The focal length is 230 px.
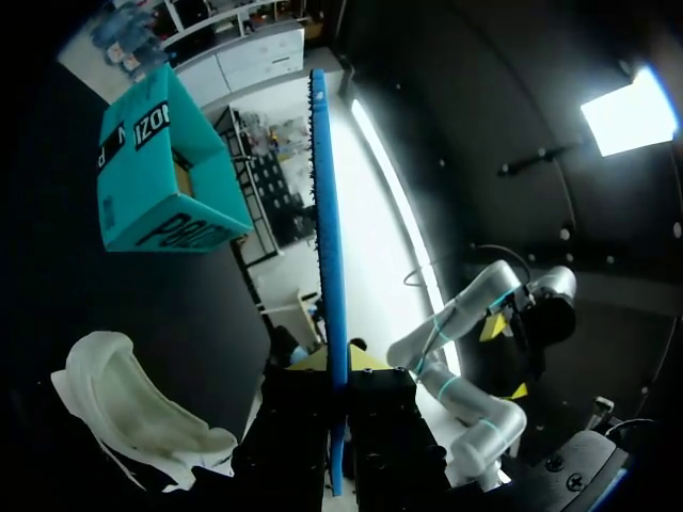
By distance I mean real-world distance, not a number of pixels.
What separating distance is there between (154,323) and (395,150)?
3.389m

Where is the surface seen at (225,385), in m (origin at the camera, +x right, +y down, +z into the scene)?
(-0.244, 0.259, 0.375)

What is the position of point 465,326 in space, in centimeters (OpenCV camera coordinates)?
(31.7, 16.7, 49.9)

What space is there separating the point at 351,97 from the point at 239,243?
9.530 ft

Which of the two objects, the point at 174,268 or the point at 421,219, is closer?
the point at 174,268

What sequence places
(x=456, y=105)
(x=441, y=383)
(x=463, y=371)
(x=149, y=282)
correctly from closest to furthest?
1. (x=149, y=282)
2. (x=441, y=383)
3. (x=456, y=105)
4. (x=463, y=371)

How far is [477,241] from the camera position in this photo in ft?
9.186

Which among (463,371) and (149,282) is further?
(463,371)

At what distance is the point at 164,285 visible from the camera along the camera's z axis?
31.7 cm

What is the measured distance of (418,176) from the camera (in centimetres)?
301.1

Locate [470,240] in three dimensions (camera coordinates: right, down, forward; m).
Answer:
(1.898, -0.318, 2.958)

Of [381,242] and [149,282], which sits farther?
[381,242]

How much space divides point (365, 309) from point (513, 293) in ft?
10.216

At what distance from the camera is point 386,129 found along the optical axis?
2.938m

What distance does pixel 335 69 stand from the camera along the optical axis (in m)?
2.591

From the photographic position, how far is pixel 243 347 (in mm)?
561

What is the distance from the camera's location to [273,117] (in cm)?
302.4

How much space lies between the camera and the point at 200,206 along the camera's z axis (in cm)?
26.3

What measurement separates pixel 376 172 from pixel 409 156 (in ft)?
1.915

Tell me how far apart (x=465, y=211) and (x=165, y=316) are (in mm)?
3380

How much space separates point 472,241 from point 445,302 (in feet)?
3.223

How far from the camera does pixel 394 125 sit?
9.648ft

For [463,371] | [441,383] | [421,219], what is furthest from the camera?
[463,371]
